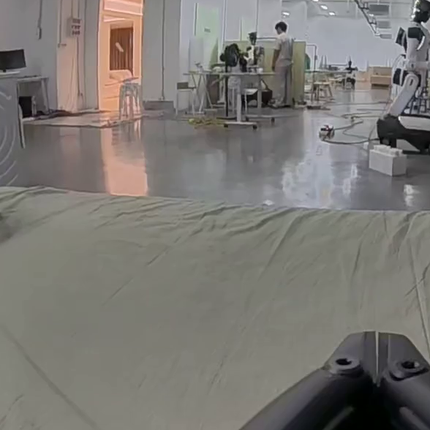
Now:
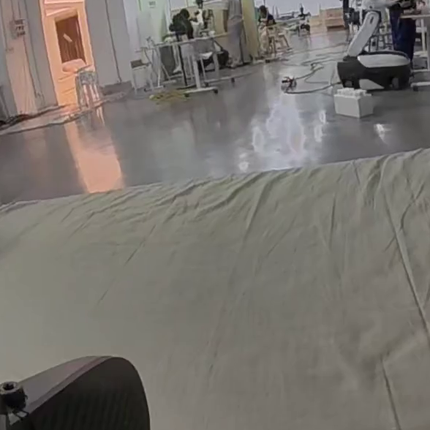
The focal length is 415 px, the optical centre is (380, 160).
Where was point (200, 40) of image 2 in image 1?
[247, 75]
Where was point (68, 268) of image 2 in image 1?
[88, 257]
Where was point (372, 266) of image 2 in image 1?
[389, 309]
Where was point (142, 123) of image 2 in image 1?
[177, 144]
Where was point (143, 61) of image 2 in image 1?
[189, 85]
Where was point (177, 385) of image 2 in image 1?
[178, 385]
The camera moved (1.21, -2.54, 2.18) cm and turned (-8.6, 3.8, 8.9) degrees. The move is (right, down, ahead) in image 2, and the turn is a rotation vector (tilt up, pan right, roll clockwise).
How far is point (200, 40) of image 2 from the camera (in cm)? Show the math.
In image 1: (247, 75)
Lens distortion: too large to triangulate
Depth by eye: about 595.0 cm
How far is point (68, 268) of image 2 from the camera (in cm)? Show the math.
In image 1: (88, 257)
Lens distortion: too large to triangulate
Depth by eye: about 61.5 cm
